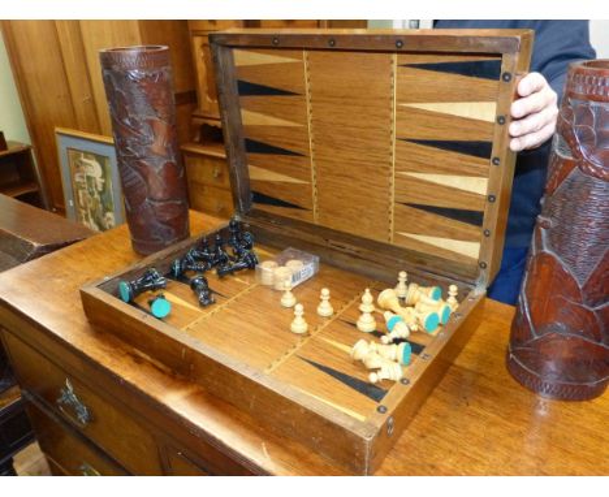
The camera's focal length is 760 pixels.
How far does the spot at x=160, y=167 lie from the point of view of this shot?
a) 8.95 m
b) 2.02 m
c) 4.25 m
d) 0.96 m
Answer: d
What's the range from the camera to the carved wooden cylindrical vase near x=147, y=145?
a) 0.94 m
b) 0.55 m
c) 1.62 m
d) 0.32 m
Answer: a
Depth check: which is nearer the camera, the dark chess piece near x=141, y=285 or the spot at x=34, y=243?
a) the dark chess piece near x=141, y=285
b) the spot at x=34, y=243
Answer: a
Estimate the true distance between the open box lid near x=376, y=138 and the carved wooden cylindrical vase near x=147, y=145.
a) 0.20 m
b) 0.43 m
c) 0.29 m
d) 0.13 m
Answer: c
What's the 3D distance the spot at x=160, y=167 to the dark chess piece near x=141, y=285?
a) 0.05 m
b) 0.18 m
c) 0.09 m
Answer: b
